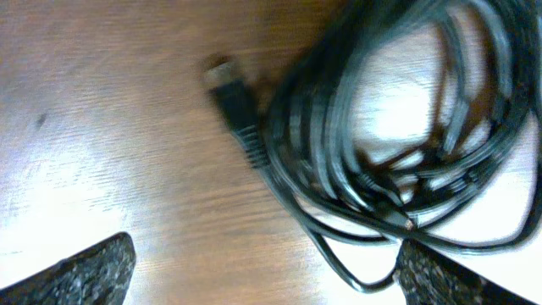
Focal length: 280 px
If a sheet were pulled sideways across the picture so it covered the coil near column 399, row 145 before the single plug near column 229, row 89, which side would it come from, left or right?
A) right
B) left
A

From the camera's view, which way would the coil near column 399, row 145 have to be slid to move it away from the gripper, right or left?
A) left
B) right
B

